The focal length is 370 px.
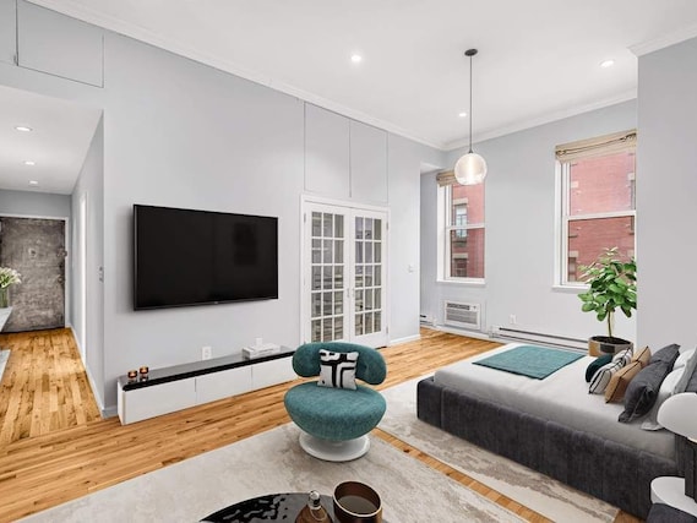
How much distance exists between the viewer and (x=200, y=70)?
139 inches

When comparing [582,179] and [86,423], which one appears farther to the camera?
[582,179]

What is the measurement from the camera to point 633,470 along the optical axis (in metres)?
1.88

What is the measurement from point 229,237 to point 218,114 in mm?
1208

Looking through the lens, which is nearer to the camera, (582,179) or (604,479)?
(604,479)

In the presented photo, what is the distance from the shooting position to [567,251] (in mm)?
5009

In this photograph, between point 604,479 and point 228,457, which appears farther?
point 228,457

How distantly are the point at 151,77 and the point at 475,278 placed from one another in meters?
5.16

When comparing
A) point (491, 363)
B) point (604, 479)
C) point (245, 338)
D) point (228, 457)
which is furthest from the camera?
point (245, 338)

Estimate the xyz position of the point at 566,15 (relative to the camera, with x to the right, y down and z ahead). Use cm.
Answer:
(176, -198, 296)

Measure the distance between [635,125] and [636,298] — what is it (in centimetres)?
213

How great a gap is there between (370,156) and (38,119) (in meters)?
3.54

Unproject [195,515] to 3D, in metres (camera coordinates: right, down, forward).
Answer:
(-0.78, 1.29, 1.89)

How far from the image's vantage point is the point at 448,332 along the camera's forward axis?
6294 millimetres

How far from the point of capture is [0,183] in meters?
5.77

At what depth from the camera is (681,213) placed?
10.4 feet

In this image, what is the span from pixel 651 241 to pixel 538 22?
85.6 inches

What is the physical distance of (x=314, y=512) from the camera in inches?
50.3

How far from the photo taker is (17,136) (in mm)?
3636

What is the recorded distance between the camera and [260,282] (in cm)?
396

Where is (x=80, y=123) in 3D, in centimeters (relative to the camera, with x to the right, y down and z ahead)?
(-236, -122, 327)

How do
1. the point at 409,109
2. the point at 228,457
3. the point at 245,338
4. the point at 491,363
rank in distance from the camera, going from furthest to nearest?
the point at 409,109, the point at 245,338, the point at 491,363, the point at 228,457

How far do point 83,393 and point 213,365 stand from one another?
134 centimetres
